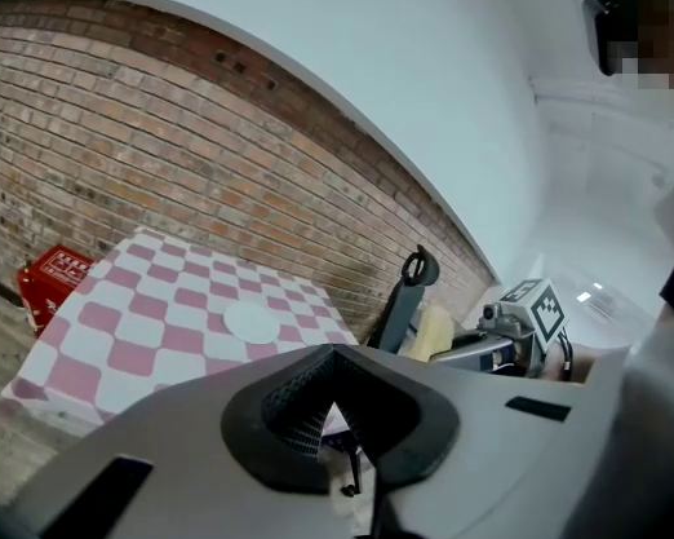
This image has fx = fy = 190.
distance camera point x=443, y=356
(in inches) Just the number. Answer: 8
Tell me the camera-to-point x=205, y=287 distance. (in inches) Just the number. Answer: 20
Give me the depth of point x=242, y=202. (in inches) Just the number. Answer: 25
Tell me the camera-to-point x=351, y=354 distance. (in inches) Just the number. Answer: 4
